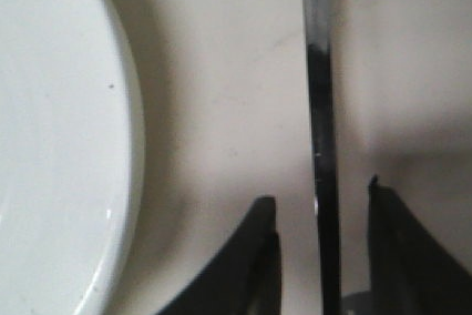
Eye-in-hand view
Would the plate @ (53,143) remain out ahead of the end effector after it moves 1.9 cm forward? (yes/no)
Yes

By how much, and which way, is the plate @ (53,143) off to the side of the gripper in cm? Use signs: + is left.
+7.8

